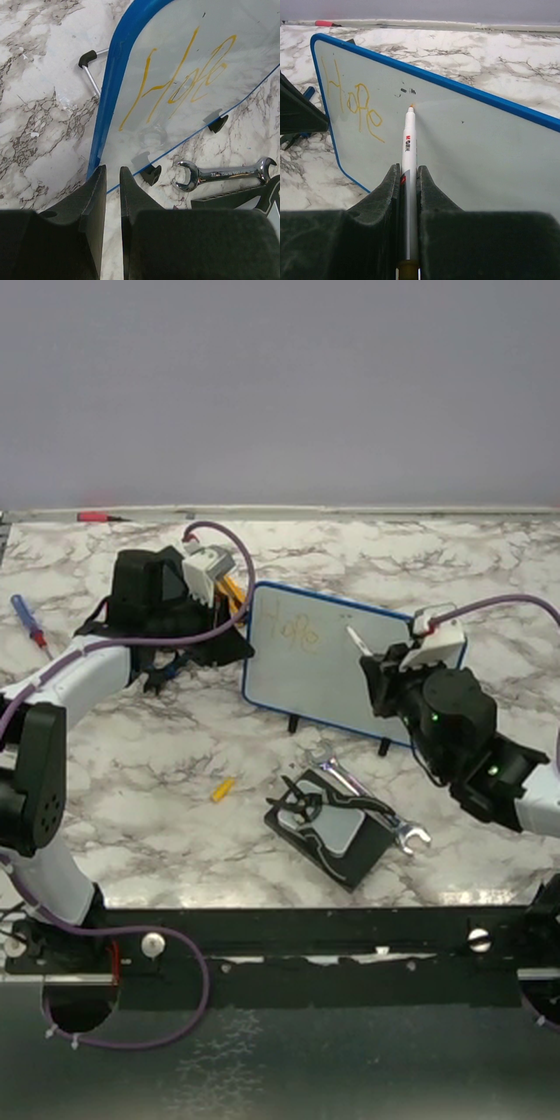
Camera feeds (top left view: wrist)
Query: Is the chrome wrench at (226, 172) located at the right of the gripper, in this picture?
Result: Yes.
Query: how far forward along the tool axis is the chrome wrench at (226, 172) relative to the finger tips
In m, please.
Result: 0.102
